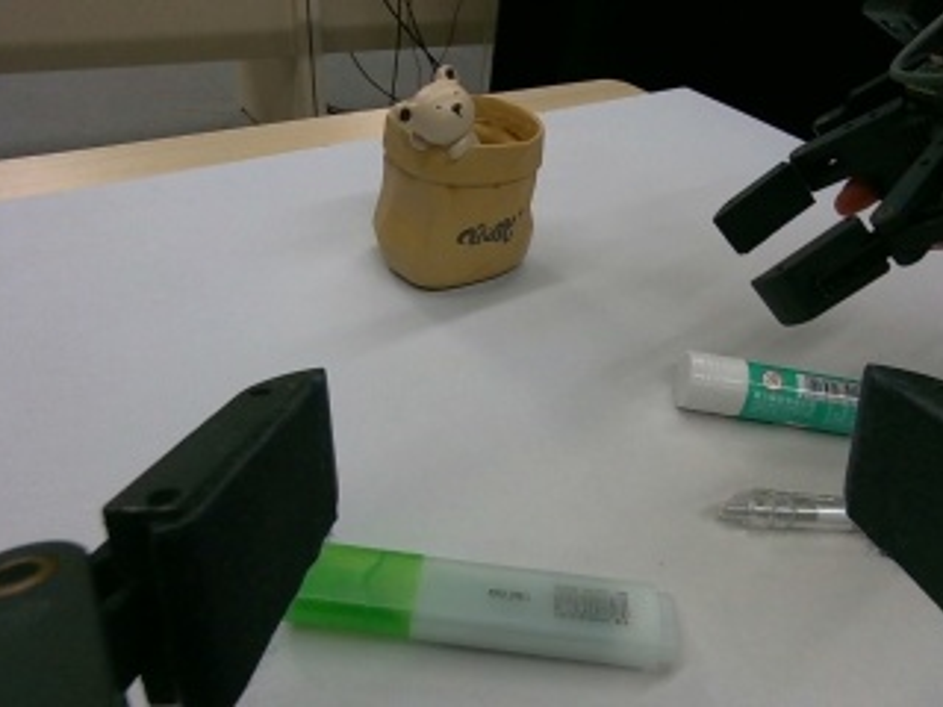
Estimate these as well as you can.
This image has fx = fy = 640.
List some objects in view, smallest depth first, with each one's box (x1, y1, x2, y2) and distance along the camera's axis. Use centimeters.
- green glue stick: [289, 542, 681, 672], 18.9 cm
- clear pen: [719, 489, 858, 530], 24.9 cm
- green glue stick: [672, 351, 860, 436], 27.6 cm
- beige pen holder: [374, 94, 545, 289], 30.5 cm

